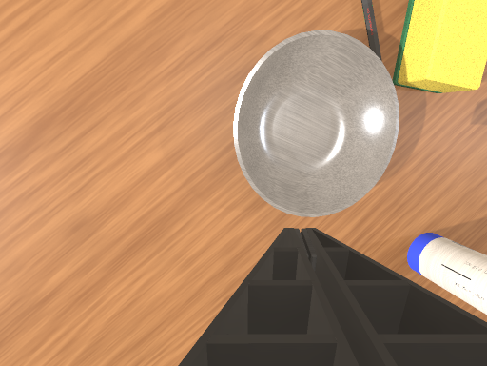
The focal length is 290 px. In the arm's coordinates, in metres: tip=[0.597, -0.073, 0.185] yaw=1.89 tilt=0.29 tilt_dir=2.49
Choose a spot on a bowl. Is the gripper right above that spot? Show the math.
Bowl: at (316, 123)
Spot straight below the gripper: (223, 175)
Error right in the image: about 0.082 m
Error up in the image: about 0.044 m
Image right, in the arm's axes = (cos(yaw), sin(yaw)) = (cos(1.89), sin(1.89)) = (-0.314, 0.949)
Image up, in the arm's axes = (-sin(yaw), cos(yaw)) = (-0.949, -0.314)
Move = error right * image right + error up * image up = 0.082 * (-0.314, 0.949) + 0.044 * (-0.949, -0.314) = (-0.068, 0.064) m
Target = tip + move = (0.597, -0.073) + (-0.068, 0.064) = (0.529, -0.009) m
Length of the move = sqrt((-0.068)^2 + 0.064^2) = 0.093 m
Lined up (within 0.02 m)? 0.093 >= 0.02, so no
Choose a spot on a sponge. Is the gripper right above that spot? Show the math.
Sponge: at (442, 46)
Spot straight below the gripper: (223, 175)
Error right in the image: about 0.169 m
Error up in the image: about 0.103 m
Image right, in the arm's axes = (cos(yaw), sin(yaw)) = (cos(1.89), sin(1.89)) = (-0.314, 0.949)
Image up, in the arm's axes = (-sin(yaw), cos(yaw)) = (-0.949, -0.314)
Move = error right * image right + error up * image up = 0.169 * (-0.314, 0.949) + 0.103 * (-0.949, -0.314) = (-0.151, 0.128) m
Target = tip + move = (0.597, -0.073) + (-0.151, 0.128) = (0.446, 0.055) m
Length of the move = sqrt((-0.151)^2 + 0.128^2) = 0.198 m
Lined up (within 0.02 m)? 0.198 >= 0.02, so no
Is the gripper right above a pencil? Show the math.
Pencil: at (371, 27)
Spot straight below the gripper: (223, 175)
Error right in the image: about 0.127 m
Error up in the image: about 0.123 m
Image right, in the arm's axes = (cos(yaw), sin(yaw)) = (cos(1.89), sin(1.89)) = (-0.314, 0.949)
Image up, in the arm's axes = (-sin(yaw), cos(yaw)) = (-0.949, -0.314)
Move = error right * image right + error up * image up = 0.127 * (-0.314, 0.949) + 0.123 * (-0.949, -0.314) = (-0.157, 0.082) m
Target = tip + move = (0.597, -0.073) + (-0.157, 0.082) = (0.440, 0.009) m
Length of the move = sqrt((-0.157)^2 + 0.082^2) = 0.177 m
Lined up (within 0.02 m)? 0.177 >= 0.02, so no
